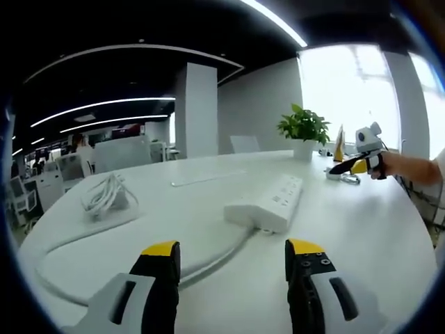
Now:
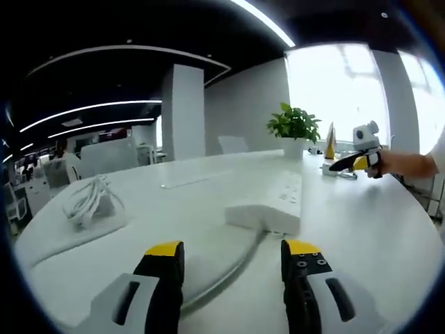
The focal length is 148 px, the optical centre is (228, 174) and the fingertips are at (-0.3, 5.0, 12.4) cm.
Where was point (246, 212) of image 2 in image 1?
[241, 211]
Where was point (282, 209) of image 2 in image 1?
[272, 210]
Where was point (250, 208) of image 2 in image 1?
[244, 208]
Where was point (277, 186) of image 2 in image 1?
[273, 189]
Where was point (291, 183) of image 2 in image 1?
[288, 186]
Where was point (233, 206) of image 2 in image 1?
[230, 205]
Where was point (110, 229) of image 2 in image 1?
[123, 221]
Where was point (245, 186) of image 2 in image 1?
[248, 187]
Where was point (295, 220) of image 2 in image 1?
[283, 221]
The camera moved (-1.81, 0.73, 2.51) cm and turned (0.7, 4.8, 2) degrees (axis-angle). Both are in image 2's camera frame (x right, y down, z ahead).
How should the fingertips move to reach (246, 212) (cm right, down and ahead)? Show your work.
Same point in image 1: (241, 211)
Lens distortion: small
With the camera's turn undone = (241, 211) rotated by (-0.7, -4.8, -2) degrees = (230, 213)
Parallax in x = 230 - 246 = -16 px
Pixels from centre = 230 - 228 = 2 px
Depth = (focal length × move right - pixels from centre × move ahead) / parallax = (148 × (-1.81) - 2 × 2.51) / (-16) = (-267.88 - 5.02) / (-16) = -272.9 / (-16) = 17.1 cm
Right of the camera = (x - centre x) × depth / focal length = (246 - 228) × 17.1 / 148 = 2.1 cm
Down from the camera = (y - centre y) × depth / focal length = (212 - 174) × 17.1 / 148 = 4.4 cm
Offset = (right, down, depth) - fingertips = (2.1, 4.4, 17.1) - (-0.3, 5.0, 12.4) = (2.4, -0.6, 4.7) cm
Would the fingertips close on that exact spot? no
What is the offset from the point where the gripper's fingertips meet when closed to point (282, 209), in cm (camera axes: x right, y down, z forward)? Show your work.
Same point in image 1: (272, 210)
Lens distortion: small
With the camera's turn undone = (272, 210) rotated by (-0.7, -4.8, -2) degrees = (260, 210)
Parallax in x = 260 - 282 = -22 px
Pixels from centre = 260 - 228 = 32 px
Depth = (focal length × move right - pixels from centre × move ahead) / parallax = (148 × (-1.81) - 32 × 2.51) / (-22) = (-267.88 - 80.32) / (-22) = -348.2 / (-22) = 15.8 cm
Right of the camera ≈ 6.1 cm
Down from the camera ≈ 4.0 cm
Offset = (right, down, depth) - fingertips = (6.1, 4.0, 15.8) - (-0.3, 5.0, 12.4) = (6.4, -1.0, 3.4) cm
Would the fingertips close on that exact spot? no
